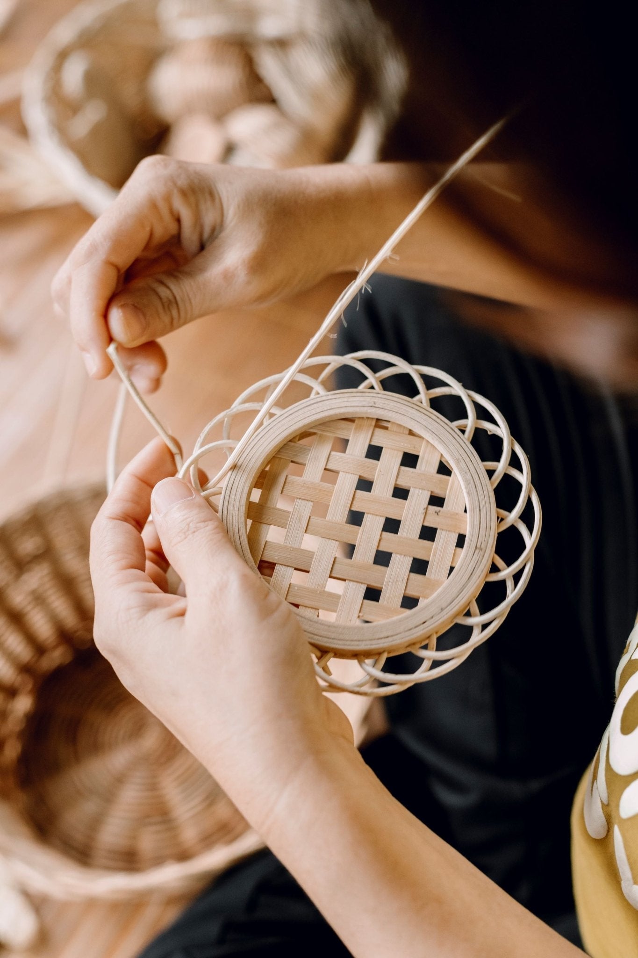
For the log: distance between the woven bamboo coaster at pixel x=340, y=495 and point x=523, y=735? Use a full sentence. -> The estimated distance from point x=523, y=735 to the woven bamboo coaster at pixel x=340, y=495 is 160 mm.
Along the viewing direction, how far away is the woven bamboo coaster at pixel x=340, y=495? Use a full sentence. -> The camera sees the woven bamboo coaster at pixel x=340, y=495 at a depth of 320 mm.
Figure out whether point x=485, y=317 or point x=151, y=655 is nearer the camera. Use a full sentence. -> Weighing point x=151, y=655 against point x=485, y=317 for camera distance, the nearer is point x=151, y=655.
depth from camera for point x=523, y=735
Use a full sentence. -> From where the picture was taken, point x=523, y=735 is about 413 mm away.
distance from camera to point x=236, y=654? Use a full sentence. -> From the lens, point x=236, y=654 is about 293 mm away.
